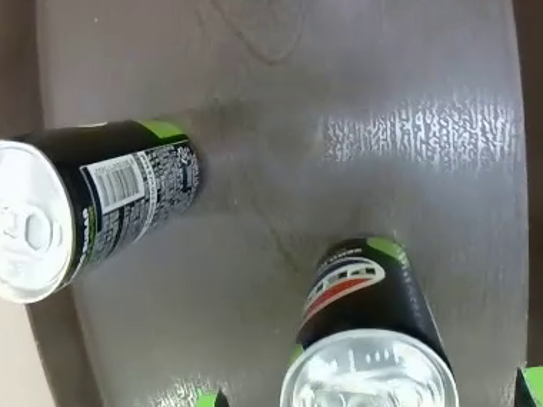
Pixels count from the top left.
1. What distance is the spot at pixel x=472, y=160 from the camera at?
It's 23.3 cm away.
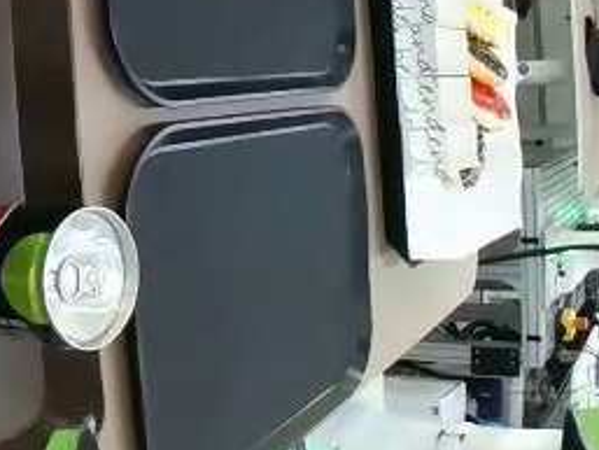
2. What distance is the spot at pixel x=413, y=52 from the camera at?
It's 82.0 cm away.
